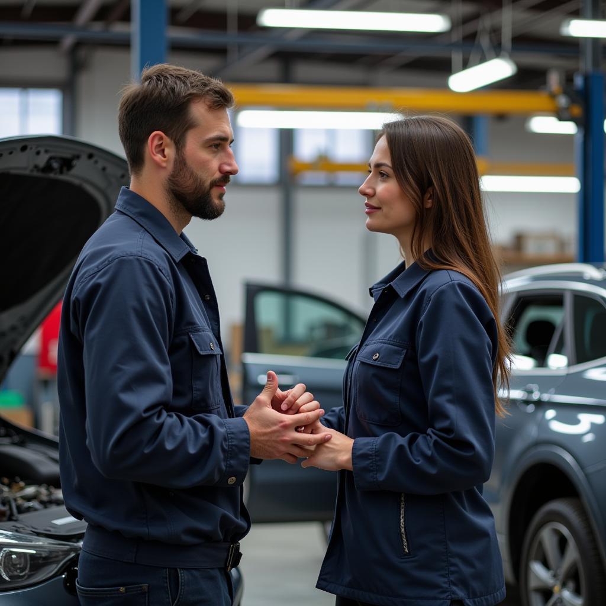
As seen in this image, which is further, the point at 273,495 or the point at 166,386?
the point at 273,495

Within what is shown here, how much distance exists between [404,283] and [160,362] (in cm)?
60

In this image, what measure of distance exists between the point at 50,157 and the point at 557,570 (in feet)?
8.62

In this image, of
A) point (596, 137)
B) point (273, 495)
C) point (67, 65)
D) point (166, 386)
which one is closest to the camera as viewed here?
point (166, 386)

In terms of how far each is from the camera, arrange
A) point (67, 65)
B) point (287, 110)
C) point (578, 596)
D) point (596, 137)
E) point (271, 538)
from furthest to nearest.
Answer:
point (67, 65), point (287, 110), point (596, 137), point (271, 538), point (578, 596)

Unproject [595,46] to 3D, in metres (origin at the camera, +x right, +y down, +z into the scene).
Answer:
(2.56, -2.25, 7.62)

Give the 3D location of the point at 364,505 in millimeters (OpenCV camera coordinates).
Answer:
(130, 428, 1833)

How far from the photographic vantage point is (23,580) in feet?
7.09

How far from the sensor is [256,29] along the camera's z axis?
528 inches

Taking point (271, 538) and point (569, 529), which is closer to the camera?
point (569, 529)

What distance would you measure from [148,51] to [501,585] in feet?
15.7

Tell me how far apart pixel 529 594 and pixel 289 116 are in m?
6.12

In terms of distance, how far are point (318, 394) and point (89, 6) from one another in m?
9.49

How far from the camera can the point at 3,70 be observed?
46.8 ft

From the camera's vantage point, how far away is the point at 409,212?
1953mm

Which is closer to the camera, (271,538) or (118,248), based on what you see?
(118,248)

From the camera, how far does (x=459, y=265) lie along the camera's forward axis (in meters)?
1.87

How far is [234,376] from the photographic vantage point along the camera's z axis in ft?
39.0

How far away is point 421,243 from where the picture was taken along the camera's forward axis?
6.44 ft

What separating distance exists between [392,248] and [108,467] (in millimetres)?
14102

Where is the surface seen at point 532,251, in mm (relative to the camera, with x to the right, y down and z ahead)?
(4121, -928, 15570)

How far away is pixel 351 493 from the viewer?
1.89m

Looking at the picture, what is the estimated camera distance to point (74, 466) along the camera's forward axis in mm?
1729
